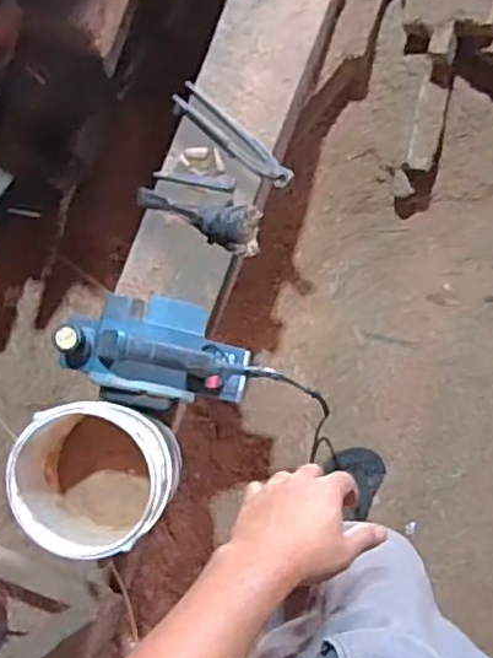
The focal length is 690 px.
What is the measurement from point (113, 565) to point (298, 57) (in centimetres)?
91.6

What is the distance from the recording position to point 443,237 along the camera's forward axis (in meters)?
1.319

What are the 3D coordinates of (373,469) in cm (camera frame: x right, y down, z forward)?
(24.2, 27.2, 126.9)

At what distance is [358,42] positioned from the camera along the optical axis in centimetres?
114.1

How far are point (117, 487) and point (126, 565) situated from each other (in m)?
0.385

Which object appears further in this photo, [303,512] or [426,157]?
[426,157]

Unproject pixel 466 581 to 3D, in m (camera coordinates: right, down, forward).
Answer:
(0.405, 0.466, 1.195)

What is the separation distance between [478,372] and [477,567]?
0.366 m

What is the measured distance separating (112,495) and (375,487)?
531 mm

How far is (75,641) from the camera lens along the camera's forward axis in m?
0.979

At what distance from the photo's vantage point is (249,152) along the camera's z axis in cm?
104.6

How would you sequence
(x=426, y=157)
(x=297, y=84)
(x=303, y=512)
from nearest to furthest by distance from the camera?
(x=303, y=512) → (x=297, y=84) → (x=426, y=157)

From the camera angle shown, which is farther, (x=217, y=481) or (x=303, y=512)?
(x=217, y=481)

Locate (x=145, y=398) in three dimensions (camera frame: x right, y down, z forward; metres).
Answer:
(-0.136, 0.100, 0.936)

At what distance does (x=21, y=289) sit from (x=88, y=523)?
59.3 cm

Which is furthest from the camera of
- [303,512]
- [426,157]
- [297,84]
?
[426,157]

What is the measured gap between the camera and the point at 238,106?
41.93 inches

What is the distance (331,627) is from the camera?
564 mm

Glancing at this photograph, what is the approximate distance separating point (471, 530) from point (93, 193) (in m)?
0.956

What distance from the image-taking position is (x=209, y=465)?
1.303 m

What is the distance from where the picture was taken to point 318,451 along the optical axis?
128.7 centimetres

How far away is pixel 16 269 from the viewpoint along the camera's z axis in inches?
53.94
